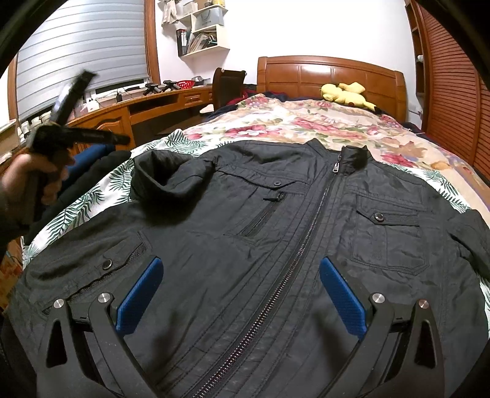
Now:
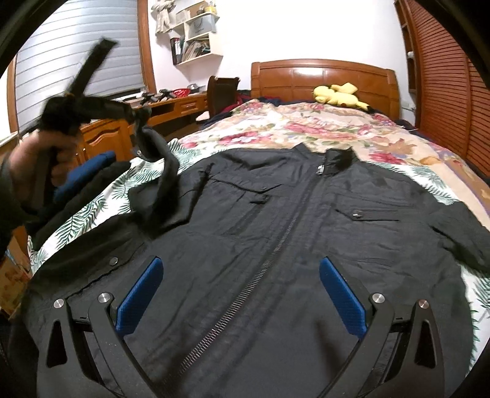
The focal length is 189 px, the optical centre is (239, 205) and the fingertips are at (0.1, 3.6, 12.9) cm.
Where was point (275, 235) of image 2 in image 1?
[295, 239]
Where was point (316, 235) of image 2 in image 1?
[340, 239]
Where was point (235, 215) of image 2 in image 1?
[247, 214]
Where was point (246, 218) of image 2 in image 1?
[260, 217]
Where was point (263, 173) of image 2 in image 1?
[275, 168]
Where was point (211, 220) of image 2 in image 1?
[220, 219]
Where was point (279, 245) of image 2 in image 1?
[301, 250]
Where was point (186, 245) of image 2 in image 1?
[191, 246]
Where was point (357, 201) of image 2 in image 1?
[377, 203]
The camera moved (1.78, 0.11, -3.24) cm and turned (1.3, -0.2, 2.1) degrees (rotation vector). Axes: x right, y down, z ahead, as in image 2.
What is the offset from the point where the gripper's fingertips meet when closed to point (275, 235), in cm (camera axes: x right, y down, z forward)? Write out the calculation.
In image 1: (295, 239)
Lens distortion: too large to triangulate
Estimated depth: about 22.0 cm
Right of the camera: about 4.3 cm
Down from the camera: about 3.6 cm
From the fingertips = (right, down, depth) - fingertips = (4.3, 3.6, 22.0) - (0.1, 3.6, 12.9) = (4.2, 0.0, 9.1) cm
If I closed now, would that point be between the fingertips? no
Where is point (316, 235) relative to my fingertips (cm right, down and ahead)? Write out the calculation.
In image 1: (340, 239)
Lens distortion: too large to triangulate
Estimated depth: about 21.6 cm
Right of the camera: about 9.5 cm
Down from the camera: about 3.7 cm
From the fingertips = (right, down, depth) - fingertips = (9.5, 3.7, 21.6) - (0.1, 3.6, 12.9) = (9.4, 0.1, 8.7) cm
If I closed now, would that point be between the fingertips? no
